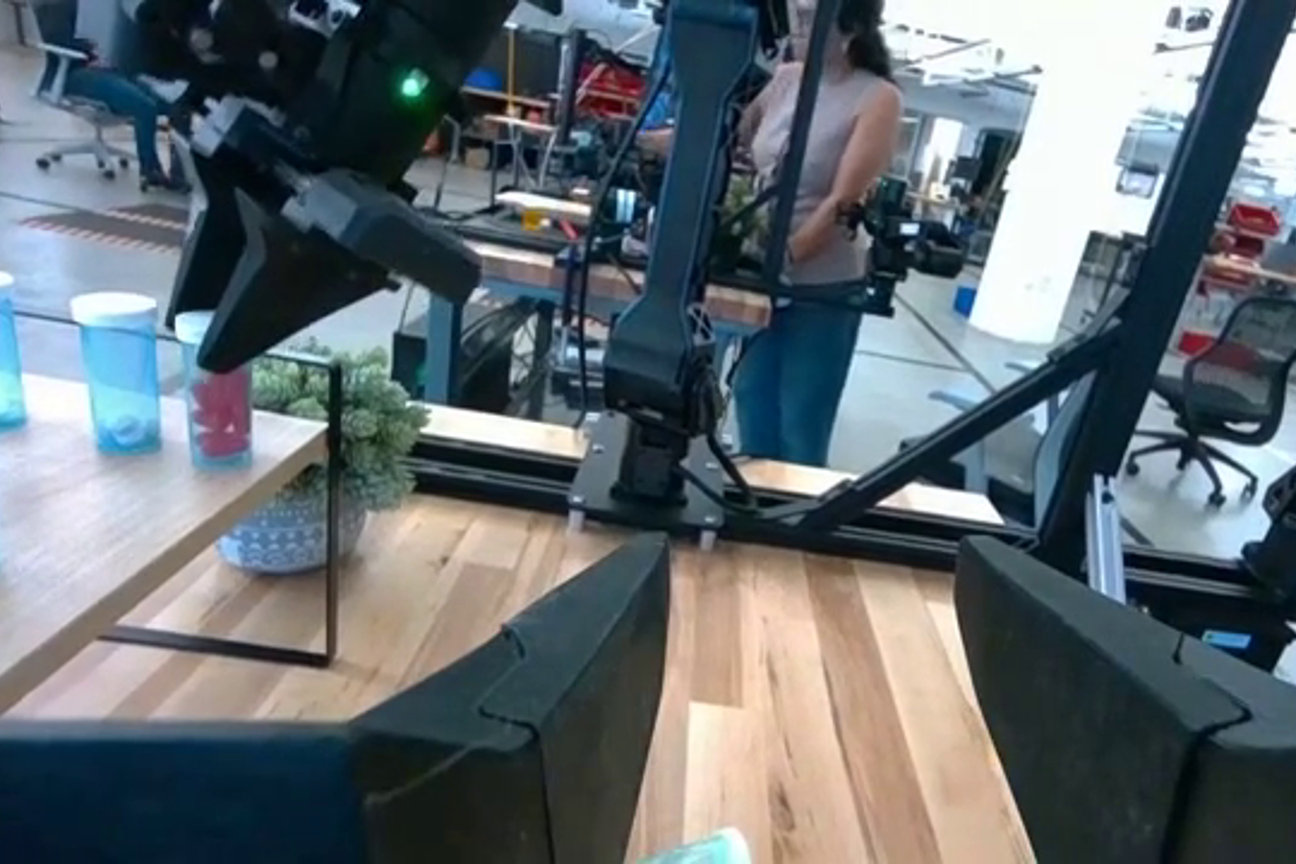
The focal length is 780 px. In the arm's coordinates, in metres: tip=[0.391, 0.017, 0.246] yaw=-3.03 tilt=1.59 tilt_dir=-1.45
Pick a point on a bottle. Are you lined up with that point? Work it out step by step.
Bottle: pixel (114, 315)
Going straight down, the gripper lands: below the image
Error right in the image ≈ -0.264 m
Error up in the image ≈ 0.207 m
Image right, in the arm's axes = (cos(yaw), sin(yaw)) = (cos(-3.03), sin(-3.03)) = (-0.994, -0.111)
Image up, in the arm's axes = (-sin(yaw), cos(yaw)) = (0.111, -0.994)
Move = error right * image right + error up * image up = -0.264 * (-0.994, -0.111) + 0.207 * (0.111, -0.994) = (0.285, -0.176) m
New position = tip + move = (0.391, 0.017) + (0.285, -0.176) = (0.676, -0.159) m
Distance to move = sqrt(0.285^2 + (-0.176)^2) = 0.335 m
Lined up (within 0.02 m)? 0.335 >= 0.02, so no
